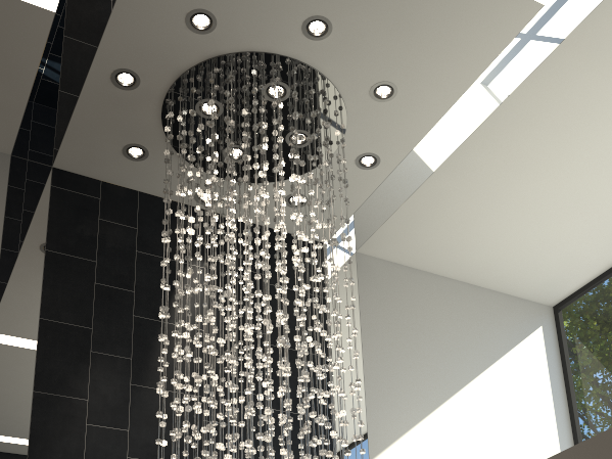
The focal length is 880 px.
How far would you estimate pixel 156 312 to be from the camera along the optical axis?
6672 millimetres

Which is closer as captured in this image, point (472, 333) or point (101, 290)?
point (101, 290)

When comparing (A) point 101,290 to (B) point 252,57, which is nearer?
(B) point 252,57

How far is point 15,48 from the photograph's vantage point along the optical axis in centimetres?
602

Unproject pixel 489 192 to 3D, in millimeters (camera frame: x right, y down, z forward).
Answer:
(1484, -279, 7346)

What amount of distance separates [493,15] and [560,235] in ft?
8.52

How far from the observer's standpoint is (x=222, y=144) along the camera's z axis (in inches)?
267

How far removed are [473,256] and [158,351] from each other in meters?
3.11

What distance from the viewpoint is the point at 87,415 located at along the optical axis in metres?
5.96

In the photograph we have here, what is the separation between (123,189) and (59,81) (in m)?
1.11

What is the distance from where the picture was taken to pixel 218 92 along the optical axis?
20.9ft

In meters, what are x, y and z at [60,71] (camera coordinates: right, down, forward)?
(-1.59, -0.98, 6.18)

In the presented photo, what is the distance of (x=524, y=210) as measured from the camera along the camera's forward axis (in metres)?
7.55

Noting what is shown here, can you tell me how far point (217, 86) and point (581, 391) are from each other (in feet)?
14.5

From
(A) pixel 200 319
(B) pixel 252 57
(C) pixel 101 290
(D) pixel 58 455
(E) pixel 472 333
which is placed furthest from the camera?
(E) pixel 472 333

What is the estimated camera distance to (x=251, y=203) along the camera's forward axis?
685 centimetres

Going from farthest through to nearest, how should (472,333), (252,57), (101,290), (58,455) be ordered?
(472,333), (101,290), (252,57), (58,455)

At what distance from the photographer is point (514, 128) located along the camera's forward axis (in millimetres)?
6740

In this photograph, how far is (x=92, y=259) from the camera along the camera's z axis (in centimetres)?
666

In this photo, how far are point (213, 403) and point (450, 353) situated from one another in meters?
3.51

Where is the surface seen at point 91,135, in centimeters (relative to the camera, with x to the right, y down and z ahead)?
(-153, -63, 668)

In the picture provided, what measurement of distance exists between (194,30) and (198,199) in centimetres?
170

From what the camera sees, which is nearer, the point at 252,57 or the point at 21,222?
the point at 252,57
